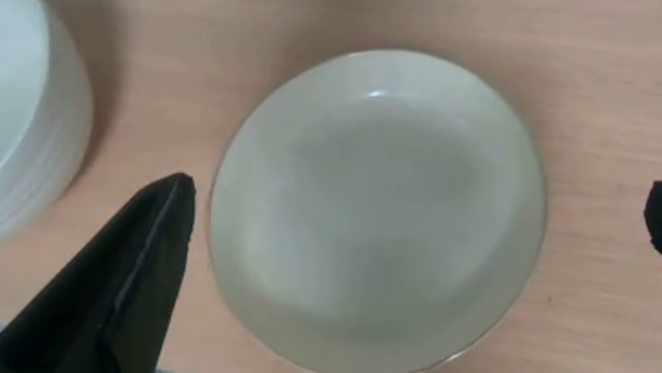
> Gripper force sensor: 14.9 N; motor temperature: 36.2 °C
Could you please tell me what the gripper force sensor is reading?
The gripper force sensor is reading 14.9 N.
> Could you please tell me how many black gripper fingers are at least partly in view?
Two gripper fingers.
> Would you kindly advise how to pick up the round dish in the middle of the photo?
Please grip it gently by the rim and keep it level, as it may be breakable.
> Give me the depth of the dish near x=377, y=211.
Roughly 11.1 inches.
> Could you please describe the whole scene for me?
A pale, shallow round dish with a thin rim sits on a light wood-look surface. Part of another white, rounded vessel is visible at the upper left. Black gripper fingers reach in from the left and right edges.
